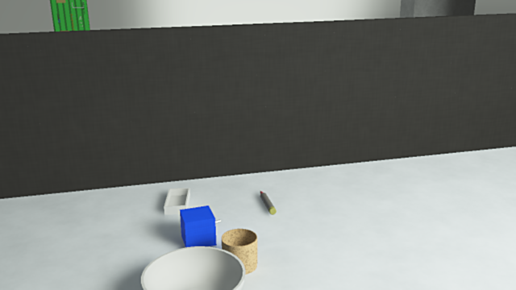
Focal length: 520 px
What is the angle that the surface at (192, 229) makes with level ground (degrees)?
90
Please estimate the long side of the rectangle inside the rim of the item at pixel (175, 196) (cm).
7
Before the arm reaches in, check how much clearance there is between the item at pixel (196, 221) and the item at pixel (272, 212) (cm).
11
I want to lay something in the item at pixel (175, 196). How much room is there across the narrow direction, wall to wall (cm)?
3
